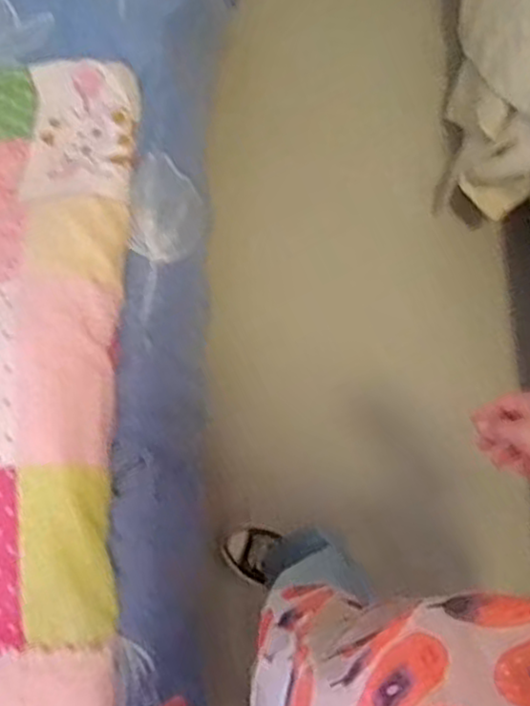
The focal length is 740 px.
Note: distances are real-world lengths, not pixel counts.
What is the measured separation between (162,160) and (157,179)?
3.6 cm

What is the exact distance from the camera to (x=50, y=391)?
867 mm

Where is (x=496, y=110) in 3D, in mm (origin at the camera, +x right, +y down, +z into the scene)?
(389, -412, 1200)

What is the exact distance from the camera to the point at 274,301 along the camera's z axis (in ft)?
5.543

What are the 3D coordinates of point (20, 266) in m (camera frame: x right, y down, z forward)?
(-0.307, -0.113, 0.932)

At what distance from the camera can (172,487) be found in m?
0.963

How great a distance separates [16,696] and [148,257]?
0.526 m

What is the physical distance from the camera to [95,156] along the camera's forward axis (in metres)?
0.992

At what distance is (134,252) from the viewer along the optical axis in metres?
0.959

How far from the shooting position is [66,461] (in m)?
0.848

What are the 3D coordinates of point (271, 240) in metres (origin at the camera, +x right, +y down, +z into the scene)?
(0.018, -0.273, 1.735)

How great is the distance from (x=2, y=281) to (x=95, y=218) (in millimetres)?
139

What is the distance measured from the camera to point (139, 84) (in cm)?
101.5

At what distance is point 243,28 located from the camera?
1.696 metres

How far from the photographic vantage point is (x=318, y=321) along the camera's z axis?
1.657m
